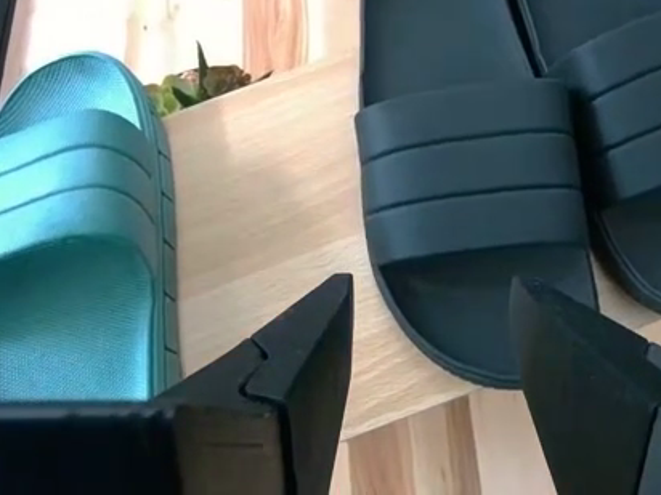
Prompt: what's the forward distance to the strap at pixel [68, 196] from the fingertips along the approach axis
(A) 5 cm
(B) 11 cm
Response: B

Prompt: I need the offset from my fingertips to the black slide at pixel [464, 136] along my own left/right, up/down and forward/back axes. A rough figure will do.
Response: 2 cm right / 1 cm up / 11 cm forward

Prompt: Is the teal slide at pixel [44, 284] inside 8.9 cm of the manipulator's finger tips?
(A) No
(B) Yes
Response: A

Prompt: In order to align with the strap at pixel [68, 196], should the arm translate left or right?
(A) left
(B) right
Response: A

